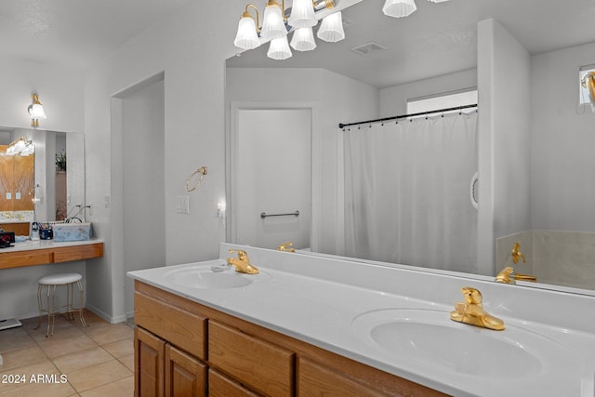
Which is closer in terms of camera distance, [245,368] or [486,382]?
[486,382]

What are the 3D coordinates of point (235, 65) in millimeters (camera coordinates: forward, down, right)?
(2152, -753, -350)

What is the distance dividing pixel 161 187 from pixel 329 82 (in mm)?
2595

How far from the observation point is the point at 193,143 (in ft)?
8.19

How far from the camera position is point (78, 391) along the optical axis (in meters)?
2.38

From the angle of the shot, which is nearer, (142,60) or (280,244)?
(280,244)

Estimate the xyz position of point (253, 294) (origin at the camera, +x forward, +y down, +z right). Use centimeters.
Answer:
(148, 37, -17)

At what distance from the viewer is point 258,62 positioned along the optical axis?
2053 millimetres

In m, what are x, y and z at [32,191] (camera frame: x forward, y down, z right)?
(3.73, -0.06, -2.61)

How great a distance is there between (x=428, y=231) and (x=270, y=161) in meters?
0.94

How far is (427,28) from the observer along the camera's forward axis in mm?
1420

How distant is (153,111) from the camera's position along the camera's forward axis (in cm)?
379

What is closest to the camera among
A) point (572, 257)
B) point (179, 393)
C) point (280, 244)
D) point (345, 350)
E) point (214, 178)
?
point (345, 350)

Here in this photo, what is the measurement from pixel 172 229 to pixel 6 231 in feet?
6.60

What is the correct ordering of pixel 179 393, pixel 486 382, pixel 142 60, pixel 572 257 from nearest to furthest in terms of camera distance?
pixel 486 382
pixel 572 257
pixel 179 393
pixel 142 60

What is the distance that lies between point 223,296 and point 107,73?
122 inches

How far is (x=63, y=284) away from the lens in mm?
3742

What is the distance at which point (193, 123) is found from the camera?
249 centimetres

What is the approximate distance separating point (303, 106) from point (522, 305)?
121cm

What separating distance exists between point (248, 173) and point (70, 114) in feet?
9.63

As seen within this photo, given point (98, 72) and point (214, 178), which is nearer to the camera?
point (214, 178)

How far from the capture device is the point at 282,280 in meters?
1.73

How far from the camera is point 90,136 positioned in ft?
13.0
